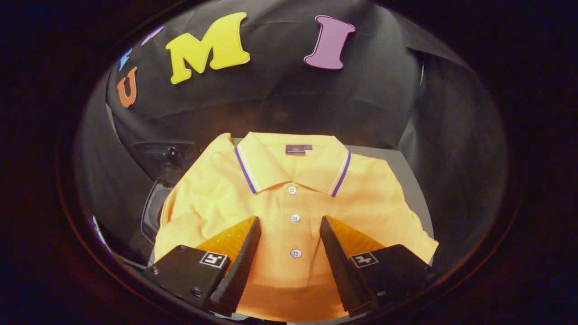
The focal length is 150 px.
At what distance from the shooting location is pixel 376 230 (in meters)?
0.115

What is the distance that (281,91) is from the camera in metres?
0.491

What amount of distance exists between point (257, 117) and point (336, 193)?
1.781 feet

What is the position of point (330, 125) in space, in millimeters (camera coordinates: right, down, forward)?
(166, -201, 616)

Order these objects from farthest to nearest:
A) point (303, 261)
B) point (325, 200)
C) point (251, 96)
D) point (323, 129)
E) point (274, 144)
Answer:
point (323, 129), point (251, 96), point (274, 144), point (325, 200), point (303, 261)

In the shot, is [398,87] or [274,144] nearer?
[274,144]

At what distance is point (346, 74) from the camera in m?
0.423

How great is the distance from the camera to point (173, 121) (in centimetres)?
52.3

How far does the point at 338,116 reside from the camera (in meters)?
0.576

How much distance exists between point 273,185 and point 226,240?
0.284 feet

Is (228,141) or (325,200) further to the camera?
(228,141)

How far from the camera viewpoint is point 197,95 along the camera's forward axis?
441 millimetres

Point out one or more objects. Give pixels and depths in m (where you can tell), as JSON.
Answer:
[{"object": "grey counter", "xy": [402, 167]}, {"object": "folded orange polo shirt", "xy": [289, 207], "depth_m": 0.140}]

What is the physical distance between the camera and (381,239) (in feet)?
0.351

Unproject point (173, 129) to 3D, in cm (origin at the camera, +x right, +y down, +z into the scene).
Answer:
(-65.1, -21.9, 56.3)

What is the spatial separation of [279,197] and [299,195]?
0.021 m

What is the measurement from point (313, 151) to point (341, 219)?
10.8 cm

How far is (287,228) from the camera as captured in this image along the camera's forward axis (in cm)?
12.2
